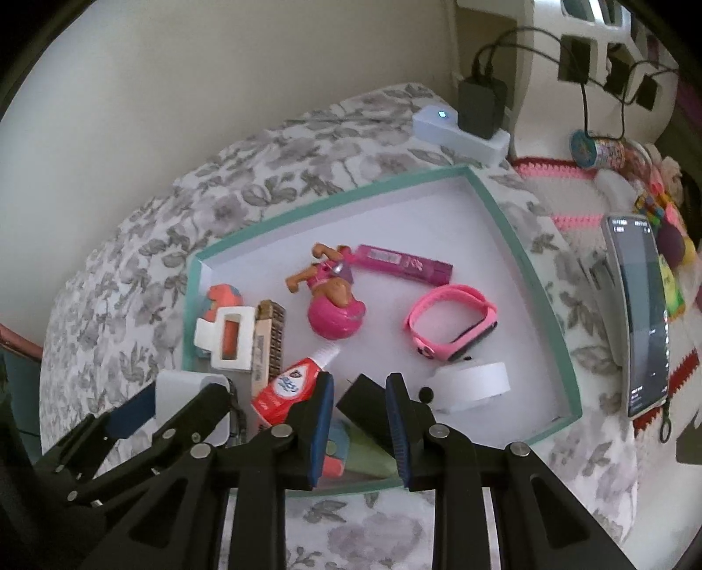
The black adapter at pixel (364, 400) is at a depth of 5.9 inches.
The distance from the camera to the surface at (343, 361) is 7.9 inches.
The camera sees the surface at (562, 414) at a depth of 5.6 inches.
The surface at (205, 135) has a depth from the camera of 14.9 inches.
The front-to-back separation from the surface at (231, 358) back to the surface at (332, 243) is 1.8 inches.
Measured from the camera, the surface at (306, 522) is 6.3 inches away.
